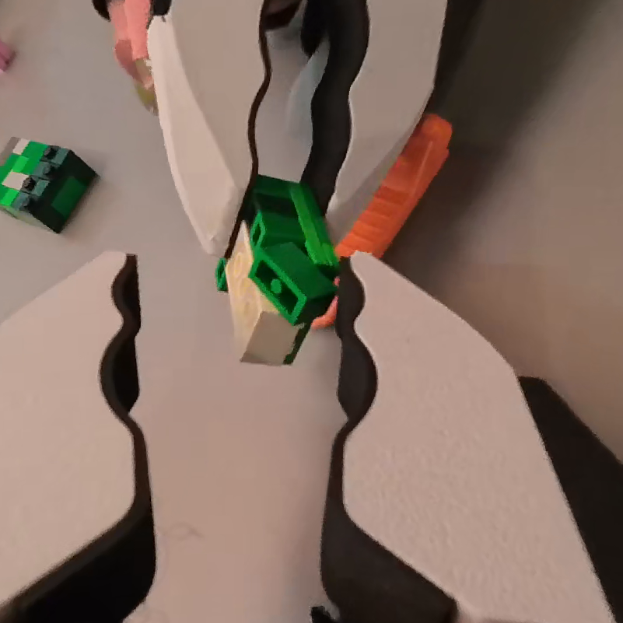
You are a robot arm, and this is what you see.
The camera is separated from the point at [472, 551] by 2.8 inches.
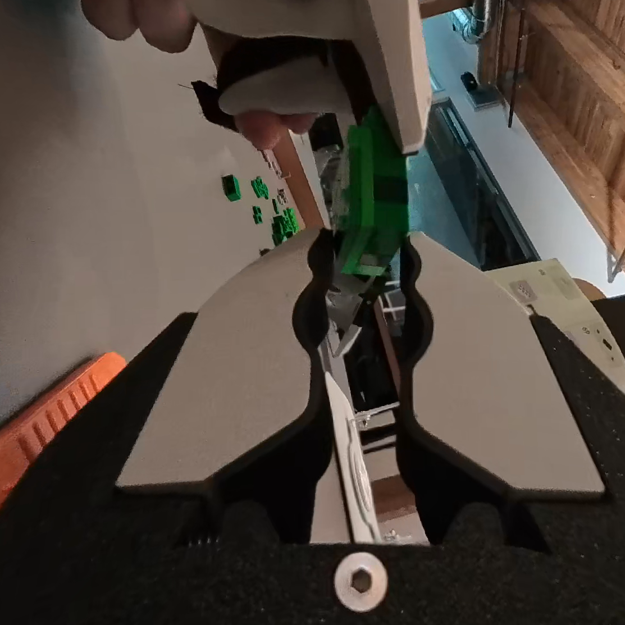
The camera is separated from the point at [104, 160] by 6.9 inches.
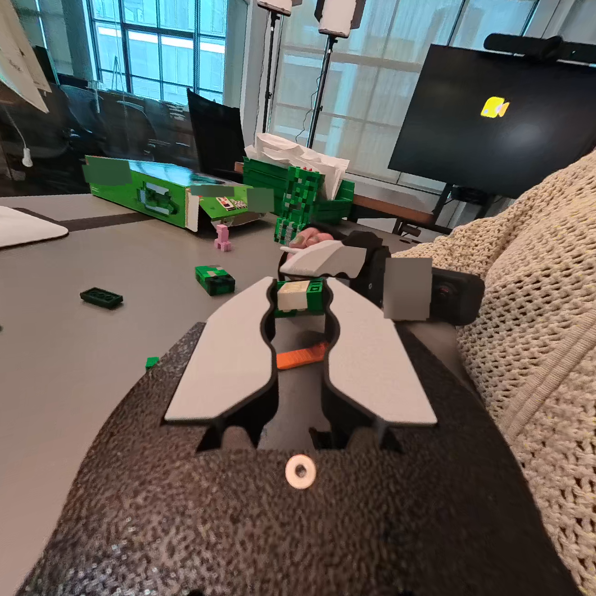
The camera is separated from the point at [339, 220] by 31.3 inches.
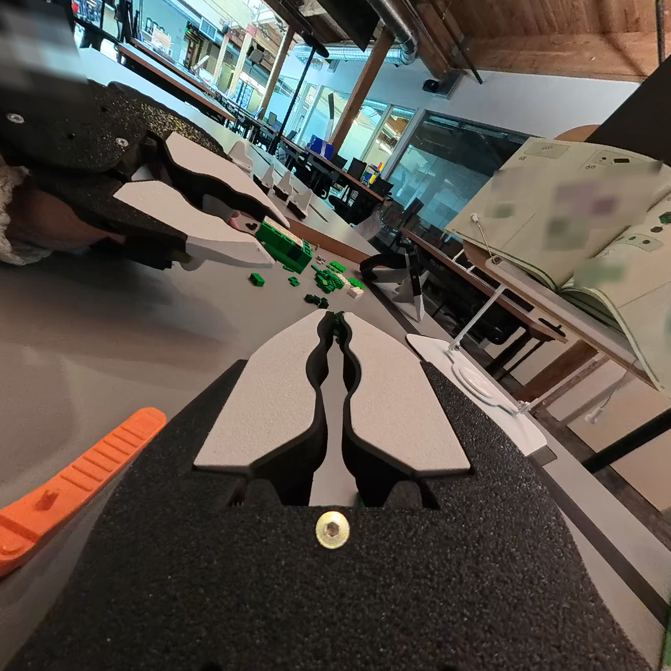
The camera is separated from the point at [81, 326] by 6.7 inches.
